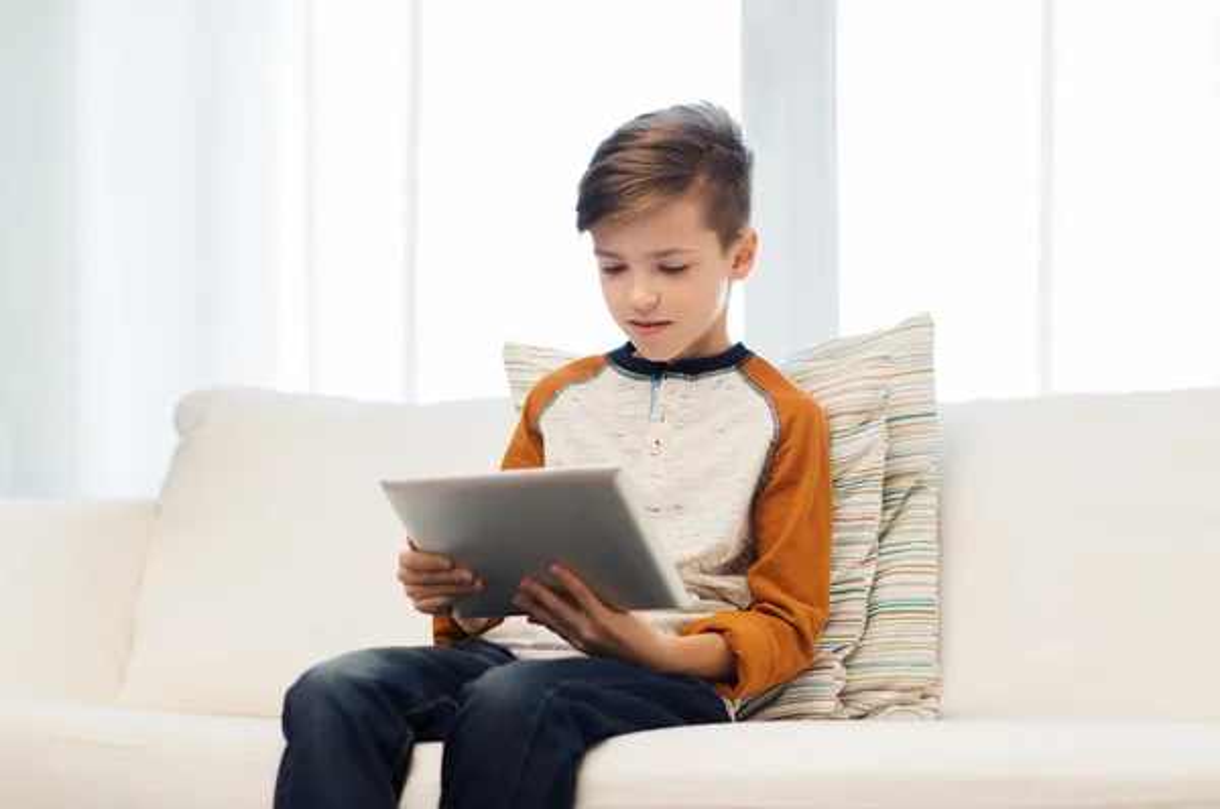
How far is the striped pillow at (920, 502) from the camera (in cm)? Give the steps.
Edge pixels: (893, 327), (893, 714)
Actual span ~ 34.2 cm
Span in the image = 714 - 327 = 387 px
Focal length ~ 3160 px
Depth = focal length * actual span / span in the image = 3160 * 34.2 / 387 = 279.3 cm
